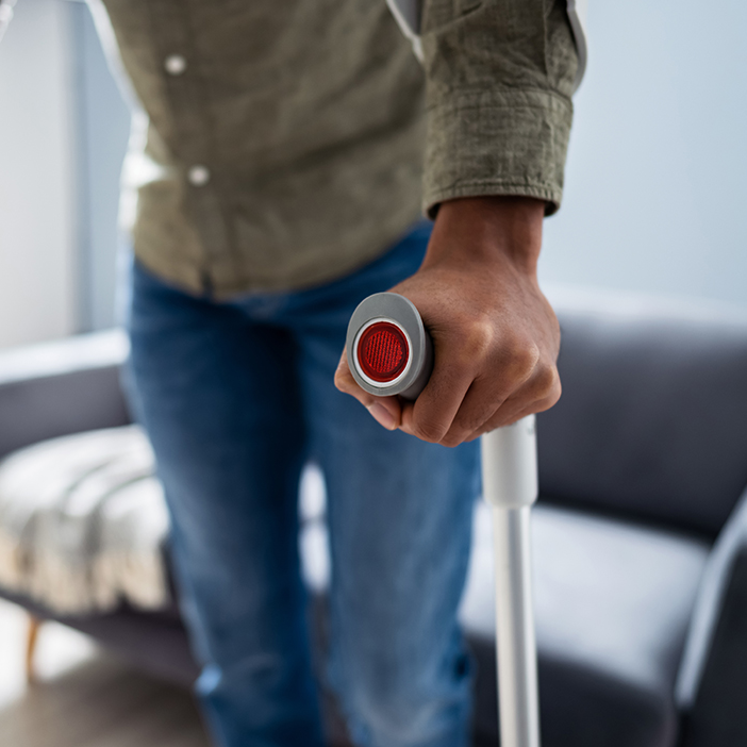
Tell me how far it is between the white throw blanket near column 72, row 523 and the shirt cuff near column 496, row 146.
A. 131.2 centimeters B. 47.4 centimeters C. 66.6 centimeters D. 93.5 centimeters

A

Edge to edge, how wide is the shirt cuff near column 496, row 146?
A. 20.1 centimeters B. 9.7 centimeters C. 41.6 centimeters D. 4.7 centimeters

B

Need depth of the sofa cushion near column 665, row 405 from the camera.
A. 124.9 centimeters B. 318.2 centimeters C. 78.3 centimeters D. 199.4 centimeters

D

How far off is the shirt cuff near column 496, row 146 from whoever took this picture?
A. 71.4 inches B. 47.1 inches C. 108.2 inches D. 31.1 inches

D

